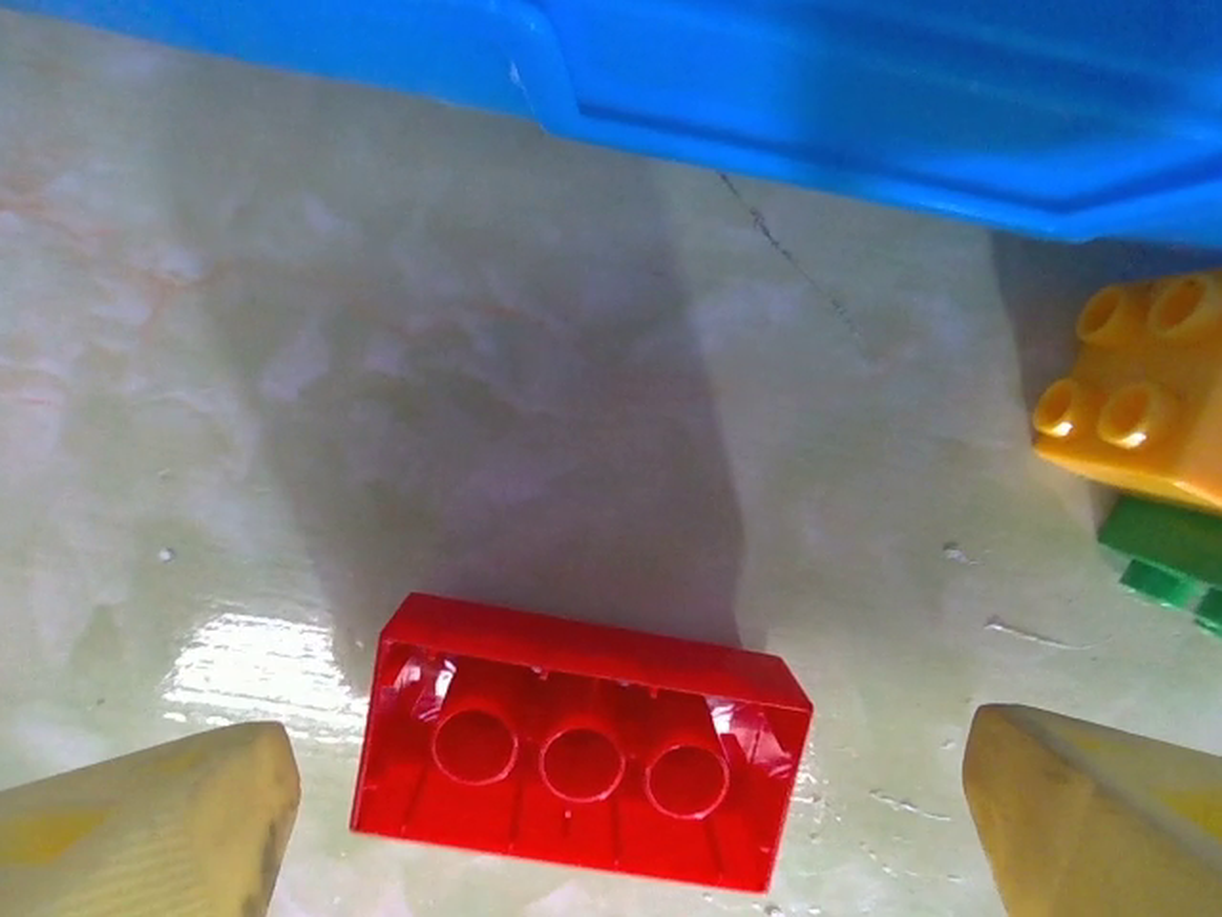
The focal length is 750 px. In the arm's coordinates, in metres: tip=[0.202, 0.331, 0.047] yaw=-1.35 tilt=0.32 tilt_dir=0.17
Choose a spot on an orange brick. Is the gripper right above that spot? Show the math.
Orange brick: pixel (1144, 383)
Going straight down, the gripper lands at: (627, 685)
Error right in the image ≈ 0.073 m
Error up in the image ≈ 0.044 m
Image right, in the arm's axes = (cos(yaw), sin(yaw)) = (cos(-1.35), sin(-1.35)) = (0.219, -0.976)
Image up, in the arm's axes = (-sin(yaw), cos(yaw)) = (0.976, 0.219)
Move = error right × image right + error up × image up = 0.073 × (0.219, -0.976) + 0.044 × (0.976, 0.219) = (0.059, -0.062) m
Goal = tip + move = (0.202, 0.331) + (0.059, -0.062) = (0.261, 0.269) m
Length of the move = √(0.059² + (-0.062)²) = 0.086 m
Lined up (within 0.02 m)? 0.086 ≥ 0.02, so no
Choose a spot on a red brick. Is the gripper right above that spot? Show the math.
Red brick: pixel (583, 742)
Going straight down, the gripper lands at: (627, 685)
Error right in the image ≈ -0.007 m
Error up in the image ≈ -0.007 m
Image right, in the arm's axes = (cos(yaw), sin(yaw)) = (cos(-1.35), sin(-1.35)) = (0.219, -0.976)
Image up, in the arm's axes = (-sin(yaw), cos(yaw)) = (0.976, 0.219)
Move = error right × image right + error up × image up = -0.007 × (0.219, -0.976) + (-0.007) × (0.976, 0.219) = (-0.008, 0.005) m
Goal = tip + move = (0.202, 0.331) + (-0.008, 0.005) = (0.194, 0.336) m
Length of the move = √((-0.008)² + 0.005²) = 0.009 m
Lined up (within 0.02 m)? 0.009 < 0.02, so yes
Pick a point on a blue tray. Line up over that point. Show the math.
Blue tray: pixel (860, 98)
Going straight down, the gripper lands at: (627, 685)
Error right in the image ≈ 0.025 m
Error up in the image ≈ 0.074 m
Image right, in the arm's axes = (cos(yaw), sin(yaw)) = (cos(-1.35), sin(-1.35)) = (0.219, -0.976)
Image up, in the arm's axes = (-sin(yaw), cos(yaw)) = (0.976, 0.219)
Move = error right × image right + error up × image up = 0.025 × (0.219, -0.976) + 0.074 × (0.976, 0.219) = (0.078, -0.008) m
Goal = tip + move = (0.202, 0.331) + (0.078, -0.008) = (0.280, 0.323) m
Length of the move = √(0.078² + (-0.008)²) = 0.078 m
Already lined up (within 0.02 m)? 0.078 ≥ 0.02, so no
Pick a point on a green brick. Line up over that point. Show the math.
Green brick: pixel (1169, 554)
Going straight down, the gripper lands at: (627, 685)
Error right in the image ≈ 0.086 m
Error up in the image ≈ 0.017 m
Image right, in the arm's axes = (cos(yaw), sin(yaw)) = (cos(-1.35), sin(-1.35)) = (0.219, -0.976)
Image up, in the arm's axes = (-sin(yaw), cos(yaw)) = (0.976, 0.219)
Move = error right × image right + error up × image up = 0.086 × (0.219, -0.976) + 0.017 × (0.976, 0.219) = (0.035, -0.080) m
Goal = tip + move = (0.202, 0.331) + (0.035, -0.080) = (0.237, 0.251) m
Length of the move = √(0.035² + (-0.080)²) = 0.087 m
Already lined up (within 0.02 m)? 0.087 ≥ 0.02, so no
